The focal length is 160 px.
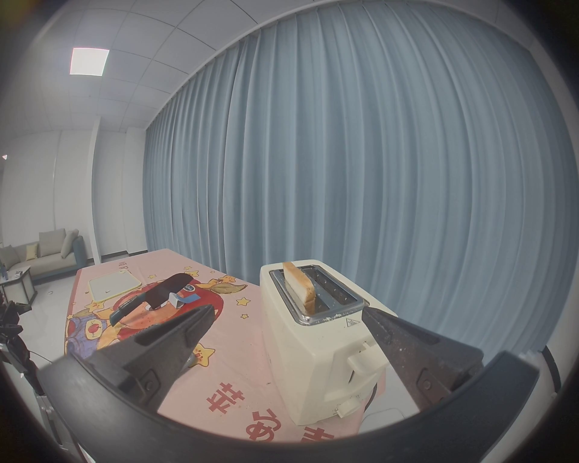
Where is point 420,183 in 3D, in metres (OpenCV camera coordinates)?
(0.656, -0.239, 0.618)

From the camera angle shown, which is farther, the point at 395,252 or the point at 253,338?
the point at 395,252

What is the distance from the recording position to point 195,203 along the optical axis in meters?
1.494

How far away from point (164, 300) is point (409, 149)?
116.4 centimetres

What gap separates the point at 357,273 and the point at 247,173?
0.986 meters

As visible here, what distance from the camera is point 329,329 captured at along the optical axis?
13.1 cm

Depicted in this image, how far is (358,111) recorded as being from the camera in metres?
0.671

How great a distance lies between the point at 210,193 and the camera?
131.1cm

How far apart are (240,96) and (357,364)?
64.07 inches

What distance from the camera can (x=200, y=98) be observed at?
1.318m

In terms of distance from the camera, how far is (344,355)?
0.354 ft

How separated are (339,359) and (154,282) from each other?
653 millimetres

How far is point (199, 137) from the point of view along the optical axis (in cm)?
129.8

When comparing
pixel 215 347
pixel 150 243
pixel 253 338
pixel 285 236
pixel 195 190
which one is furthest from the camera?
pixel 150 243

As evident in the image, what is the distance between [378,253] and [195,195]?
1715 mm

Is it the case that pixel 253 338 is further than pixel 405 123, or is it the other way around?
pixel 405 123

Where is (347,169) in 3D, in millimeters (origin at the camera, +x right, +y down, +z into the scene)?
(328, -349, 815)

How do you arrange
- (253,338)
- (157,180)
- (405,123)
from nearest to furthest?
(253,338) → (405,123) → (157,180)

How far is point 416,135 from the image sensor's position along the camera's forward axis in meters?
0.579

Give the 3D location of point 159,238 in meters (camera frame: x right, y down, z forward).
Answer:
(-2.219, 0.126, 2.224)

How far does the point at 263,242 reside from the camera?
1.163m

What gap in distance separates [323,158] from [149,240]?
364.2cm

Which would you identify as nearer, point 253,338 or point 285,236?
point 253,338
